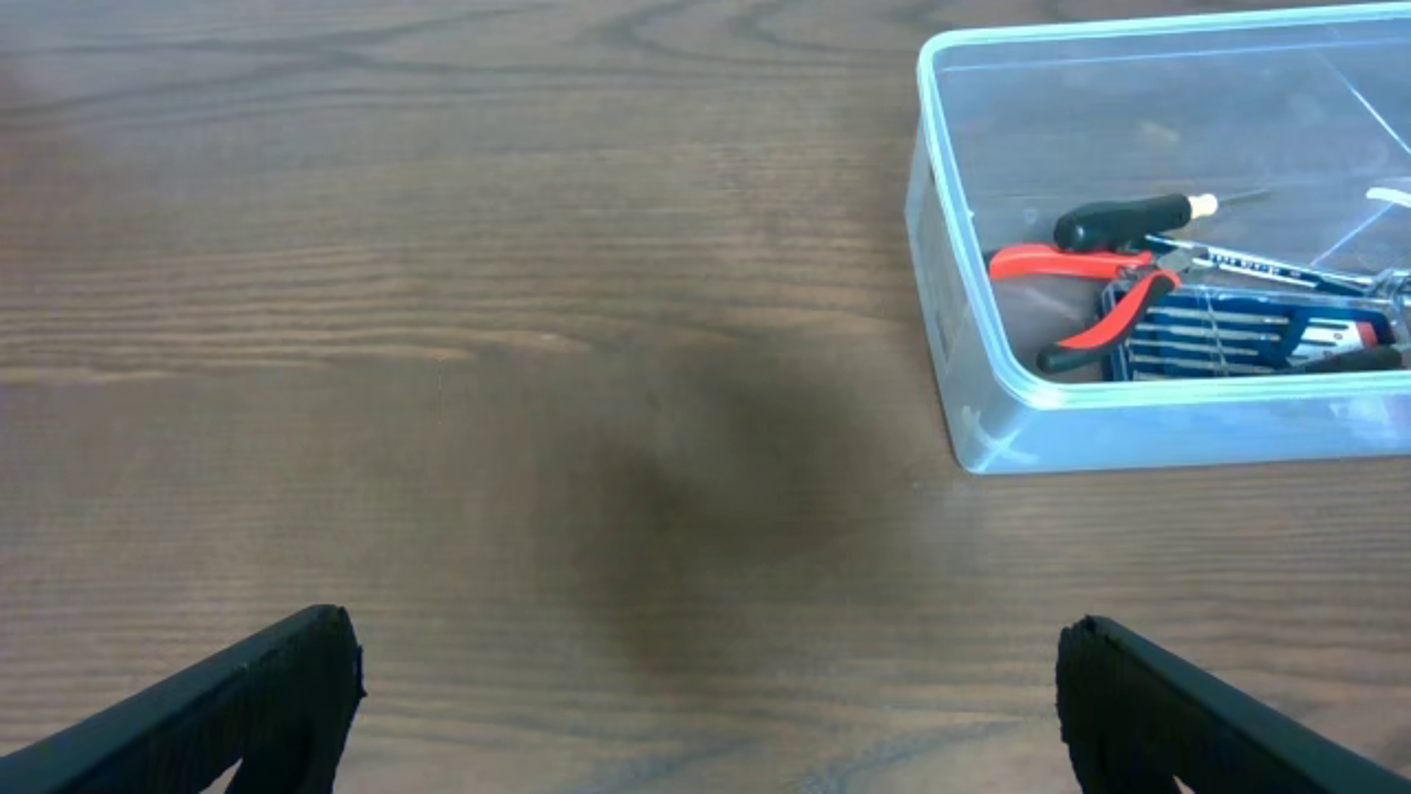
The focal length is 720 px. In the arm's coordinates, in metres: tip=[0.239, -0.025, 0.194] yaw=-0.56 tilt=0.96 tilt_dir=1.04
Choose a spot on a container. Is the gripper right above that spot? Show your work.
Container: at (1218, 102)
Where the gripper would land: (726, 743)
Error right in the picture ~ 0.243 m
Error up in the picture ~ 0.280 m
Picture right, in the arm's axes = (cos(yaw), sin(yaw)) = (cos(-0.56), sin(-0.56)) = (0.847, -0.531)
Picture up, in the arm's axes = (-sin(yaw), cos(yaw)) = (0.531, 0.847)
Move = error right * picture right + error up * picture up = 0.243 * (0.847, -0.531) + 0.280 * (0.531, 0.847) = (0.355, 0.108) m
Goal = tip + move = (0.239, -0.025) + (0.355, 0.108) = (0.594, 0.083) m
Distance to move = sqrt(0.355**2 + 0.108**2) = 0.371 m
Lined up (within 0.02 m)? 0.371 >= 0.02, so no
